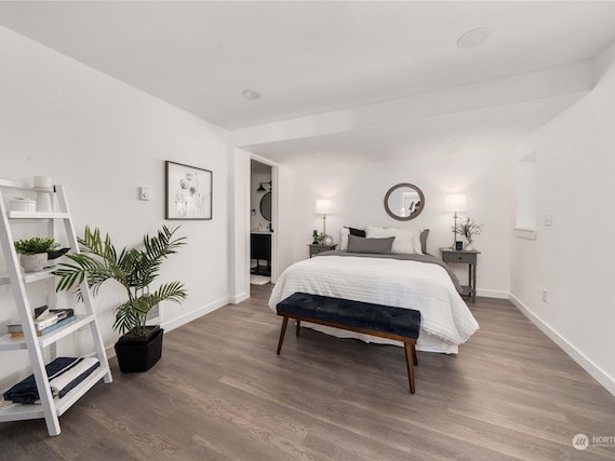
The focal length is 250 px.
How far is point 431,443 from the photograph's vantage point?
1305mm

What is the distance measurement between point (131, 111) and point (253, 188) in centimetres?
355

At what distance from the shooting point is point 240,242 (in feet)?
11.6

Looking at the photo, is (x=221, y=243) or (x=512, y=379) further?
(x=221, y=243)

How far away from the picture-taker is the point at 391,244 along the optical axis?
3.70 m

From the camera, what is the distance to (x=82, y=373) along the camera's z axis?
1.59 metres

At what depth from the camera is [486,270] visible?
377cm

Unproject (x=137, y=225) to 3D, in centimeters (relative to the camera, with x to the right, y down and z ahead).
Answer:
(-161, -5, 235)

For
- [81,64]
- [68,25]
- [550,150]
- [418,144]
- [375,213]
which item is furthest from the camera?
[375,213]

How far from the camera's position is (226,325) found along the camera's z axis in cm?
275

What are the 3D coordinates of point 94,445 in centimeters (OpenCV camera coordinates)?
(-112, 113, 130)

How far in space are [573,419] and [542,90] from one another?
2366 millimetres

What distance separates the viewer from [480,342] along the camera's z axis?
2.37 meters

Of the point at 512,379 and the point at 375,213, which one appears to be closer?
the point at 512,379

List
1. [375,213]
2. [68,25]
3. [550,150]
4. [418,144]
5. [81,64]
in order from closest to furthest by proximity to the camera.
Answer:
[68,25], [81,64], [550,150], [418,144], [375,213]

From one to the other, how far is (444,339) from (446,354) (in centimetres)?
34

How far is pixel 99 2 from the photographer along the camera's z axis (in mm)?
1407

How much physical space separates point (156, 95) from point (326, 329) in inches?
114

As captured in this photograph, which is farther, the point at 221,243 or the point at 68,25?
the point at 221,243

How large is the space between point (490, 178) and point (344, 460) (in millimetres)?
4068

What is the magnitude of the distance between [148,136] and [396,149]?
119 inches

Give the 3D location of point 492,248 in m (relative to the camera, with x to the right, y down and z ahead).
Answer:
(2.77, 0.28, 3.74)

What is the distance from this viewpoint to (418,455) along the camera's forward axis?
124cm
